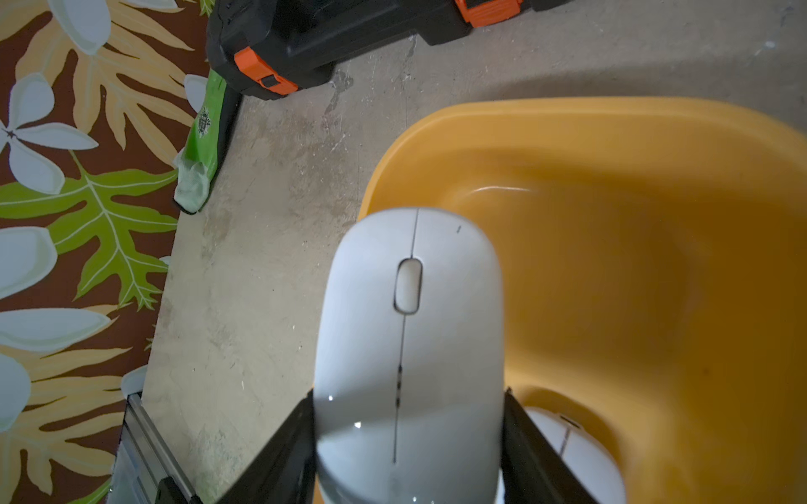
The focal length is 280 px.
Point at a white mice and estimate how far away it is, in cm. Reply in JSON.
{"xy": [410, 347], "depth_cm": 8.1}
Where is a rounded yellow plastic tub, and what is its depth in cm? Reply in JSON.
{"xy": [637, 203], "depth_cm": 13.8}
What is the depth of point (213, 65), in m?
0.29
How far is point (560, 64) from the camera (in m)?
0.17
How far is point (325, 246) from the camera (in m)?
0.27
